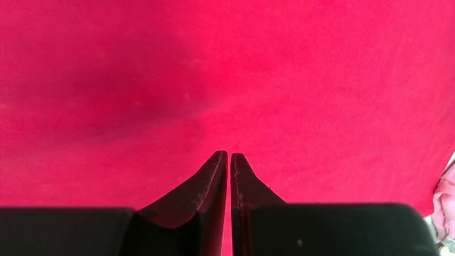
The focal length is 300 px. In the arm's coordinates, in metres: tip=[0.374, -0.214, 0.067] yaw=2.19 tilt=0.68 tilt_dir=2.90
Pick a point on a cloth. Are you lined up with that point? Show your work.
Cloth: pixel (321, 58)
Going straight down, the gripper lands at: (195, 126)
Error right in the picture ≈ 0.094 m
Error up in the picture ≈ 0.031 m
Picture right, in the arm's axes = (cos(yaw), sin(yaw)) = (cos(2.19), sin(2.19)) = (-0.580, 0.814)
Picture up, in the arm's axes = (-sin(yaw), cos(yaw)) = (-0.814, -0.580)
Move = error right · picture right + error up · picture up = 0.094 · (-0.580, 0.814) + 0.031 · (-0.814, -0.580) = (-0.080, 0.059) m
New position = tip + move = (0.374, -0.214) + (-0.080, 0.059) = (0.294, -0.155) m
Length of the move = √((-0.080)² + 0.059²) = 0.099 m
Lined up (within 0.02 m)? 0.099 ≥ 0.02, so no
